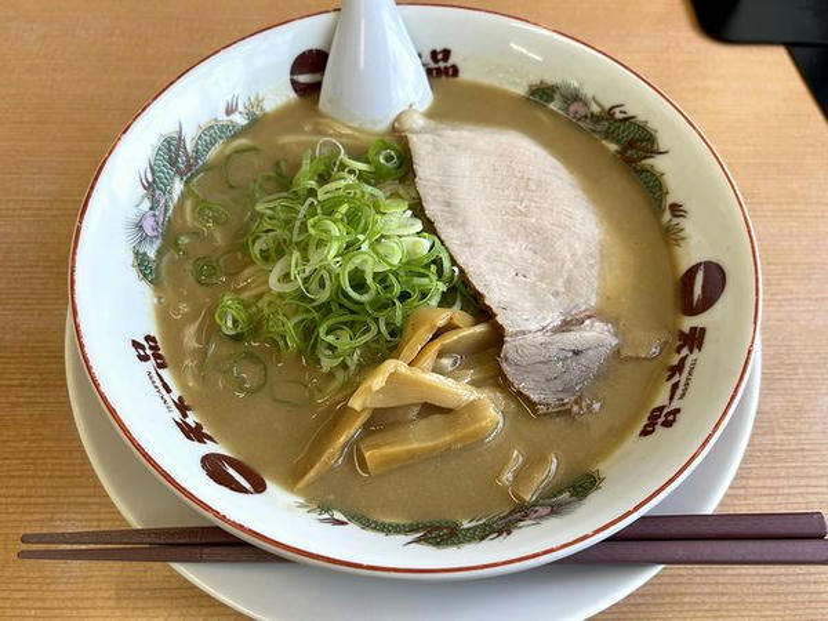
The camera sees the sliced chashu piece located at x=519, y=249 at a depth of 399 millimeters.
The camera sees the point at x=554, y=449 at a depth of 355 millimeters.
The camera sees the red and white patterned rim located at x=378, y=567 at a depth of 305 millimeters.
The camera sees the chopped green onion located at x=337, y=260 at a depth of 371 millimeters.
The camera sees the point at x=399, y=305 at a depth of 369 millimeters.
The camera sees the dark purple chopstick located at x=725, y=526 at a depth of 325 millimeters.
Looking at the point at x=71, y=163 and the point at x=130, y=184, the one further back is the point at x=71, y=163.
